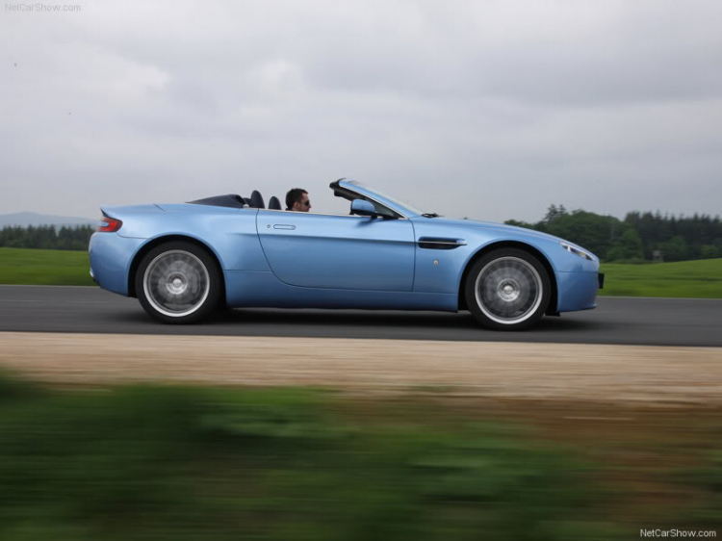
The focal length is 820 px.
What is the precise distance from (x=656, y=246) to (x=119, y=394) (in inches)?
930

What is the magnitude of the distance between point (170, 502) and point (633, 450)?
1669 mm

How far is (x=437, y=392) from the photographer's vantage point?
3893 millimetres

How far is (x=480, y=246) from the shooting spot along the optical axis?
22.7 feet

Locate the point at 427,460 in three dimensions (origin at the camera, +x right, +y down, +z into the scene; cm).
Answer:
(22, 63, 272)

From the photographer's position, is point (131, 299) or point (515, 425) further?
point (131, 299)

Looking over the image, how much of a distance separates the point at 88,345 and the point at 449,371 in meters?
2.43

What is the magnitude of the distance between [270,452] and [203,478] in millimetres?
289

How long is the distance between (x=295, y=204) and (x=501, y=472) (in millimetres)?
5162

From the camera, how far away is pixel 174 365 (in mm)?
4660

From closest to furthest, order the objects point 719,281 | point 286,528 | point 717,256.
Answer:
point 286,528 → point 719,281 → point 717,256

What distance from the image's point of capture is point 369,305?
278 inches

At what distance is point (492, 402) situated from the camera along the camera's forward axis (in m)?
3.78

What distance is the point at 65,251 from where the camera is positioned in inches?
845

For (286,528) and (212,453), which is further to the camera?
(212,453)

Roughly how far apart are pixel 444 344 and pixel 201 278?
239 centimetres

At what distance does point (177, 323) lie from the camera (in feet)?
23.3

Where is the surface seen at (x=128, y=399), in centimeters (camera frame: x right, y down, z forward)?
(-93, 52, 329)

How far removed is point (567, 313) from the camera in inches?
345

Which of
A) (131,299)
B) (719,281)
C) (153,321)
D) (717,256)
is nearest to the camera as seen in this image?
(153,321)

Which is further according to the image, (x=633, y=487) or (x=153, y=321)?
(x=153, y=321)

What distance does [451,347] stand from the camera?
221 inches

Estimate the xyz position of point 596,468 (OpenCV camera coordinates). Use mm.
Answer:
(792, 666, 2771)
